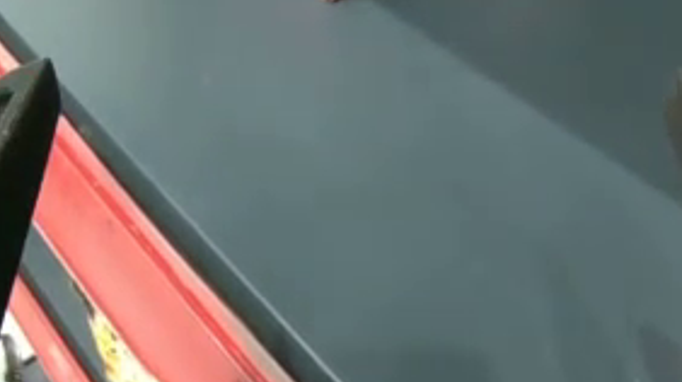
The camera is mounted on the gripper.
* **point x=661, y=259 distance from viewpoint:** 25 cm.
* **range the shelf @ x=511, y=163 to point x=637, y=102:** 6 cm.
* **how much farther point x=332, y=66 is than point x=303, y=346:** 7 cm.
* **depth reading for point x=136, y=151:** 28 cm.
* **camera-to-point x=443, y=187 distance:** 27 cm.
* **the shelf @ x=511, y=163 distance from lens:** 28 cm.
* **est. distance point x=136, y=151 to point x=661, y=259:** 18 cm.
